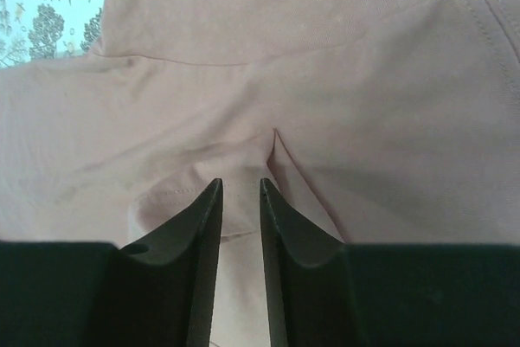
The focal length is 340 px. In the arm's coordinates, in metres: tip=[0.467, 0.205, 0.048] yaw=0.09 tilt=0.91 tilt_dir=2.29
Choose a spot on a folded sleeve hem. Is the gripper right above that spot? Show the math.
Folded sleeve hem: pixel (166, 201)
Spot straight below the gripper: (267, 176)
Offset right in the picture ≈ -0.044 m
Offset up in the picture ≈ -0.015 m
Picture right, in the arm's axes = (cos(yaw), sin(yaw)) = (cos(0.09), sin(0.09)) = (0.996, 0.090)
Picture up, in the arm's axes = (-sin(yaw), cos(yaw)) = (-0.090, 0.996)
Move = offset right × picture right + offset up × picture up = -0.044 × (0.996, 0.090) + (-0.015) × (-0.090, 0.996) = (-0.042, -0.019) m
New position = tip + move = (0.467, 0.205) + (-0.042, -0.019) = (0.425, 0.186) m
Distance to move = √((-0.042)² + (-0.019)²) = 0.046 m
Lined up (within 0.02 m)? 0.046 ≥ 0.02, so no
